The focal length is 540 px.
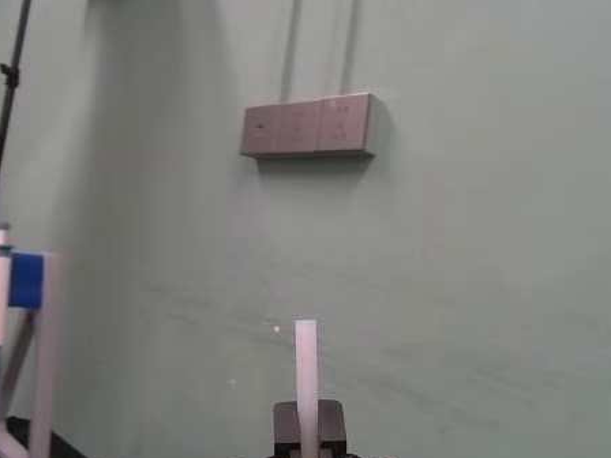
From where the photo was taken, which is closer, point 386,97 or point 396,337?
point 396,337

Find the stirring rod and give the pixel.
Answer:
[306, 367]

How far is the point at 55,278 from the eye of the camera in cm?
69.3

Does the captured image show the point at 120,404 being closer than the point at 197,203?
No

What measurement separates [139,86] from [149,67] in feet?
0.175

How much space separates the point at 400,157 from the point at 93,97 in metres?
0.998

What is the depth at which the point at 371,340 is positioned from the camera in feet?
2.595

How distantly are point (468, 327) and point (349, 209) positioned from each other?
0.838 ft

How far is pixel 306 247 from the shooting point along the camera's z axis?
2.925 feet

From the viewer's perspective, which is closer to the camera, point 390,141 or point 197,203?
point 390,141

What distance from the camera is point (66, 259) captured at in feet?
4.682

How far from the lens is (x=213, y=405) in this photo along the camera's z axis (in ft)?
3.233

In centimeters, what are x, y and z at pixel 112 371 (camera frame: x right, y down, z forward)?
(-44.3, 32.8, 121.0)

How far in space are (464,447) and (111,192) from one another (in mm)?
999

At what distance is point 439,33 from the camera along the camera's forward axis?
783 mm

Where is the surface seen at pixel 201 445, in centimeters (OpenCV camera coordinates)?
(-19.5, 40.3, 99.1)

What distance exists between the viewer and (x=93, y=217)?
1.356 m

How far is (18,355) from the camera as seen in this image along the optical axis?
0.703 m
